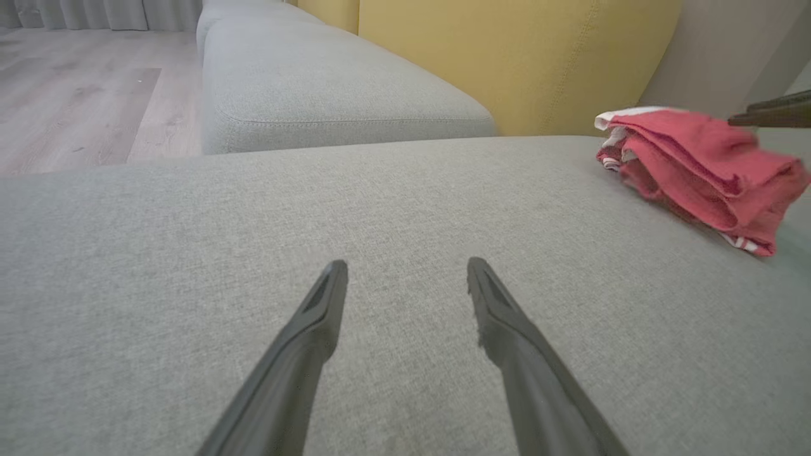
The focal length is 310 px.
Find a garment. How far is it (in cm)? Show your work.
Location: (691, 164)
Edges: (672, 212), (719, 120)
Span in the image = √((719 − 672)² + (212 − 120)²) = 103 px
Physical span ≈ 9.1 cm
Depth = focal length × physical span / span in the image = 310 × 9.1 / 103 = 27.4 cm
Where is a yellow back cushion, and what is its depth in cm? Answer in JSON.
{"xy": [507, 57], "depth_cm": 67.4}
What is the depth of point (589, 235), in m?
0.237
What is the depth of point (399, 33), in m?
1.054
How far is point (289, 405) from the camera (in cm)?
6.3
